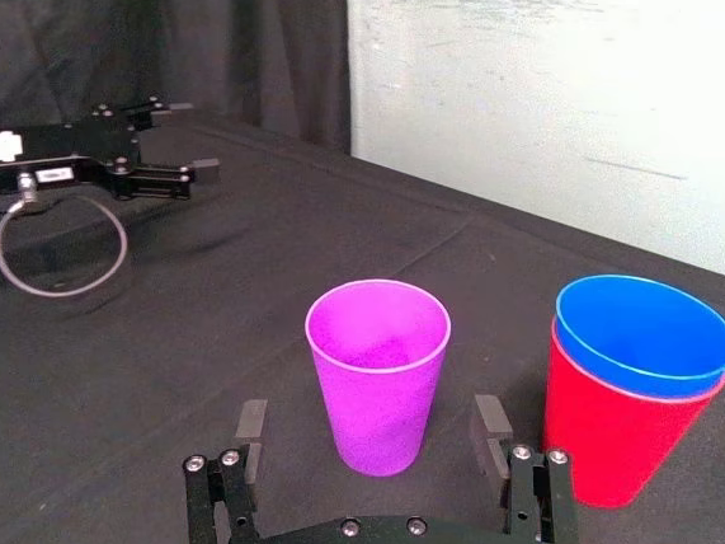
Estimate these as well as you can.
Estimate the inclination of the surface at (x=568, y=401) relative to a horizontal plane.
82 degrees
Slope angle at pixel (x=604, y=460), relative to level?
83 degrees
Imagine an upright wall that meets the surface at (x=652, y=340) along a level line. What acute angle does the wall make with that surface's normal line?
90 degrees
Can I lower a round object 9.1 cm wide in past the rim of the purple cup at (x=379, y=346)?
nope
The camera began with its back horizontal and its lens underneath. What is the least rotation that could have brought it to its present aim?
56 degrees
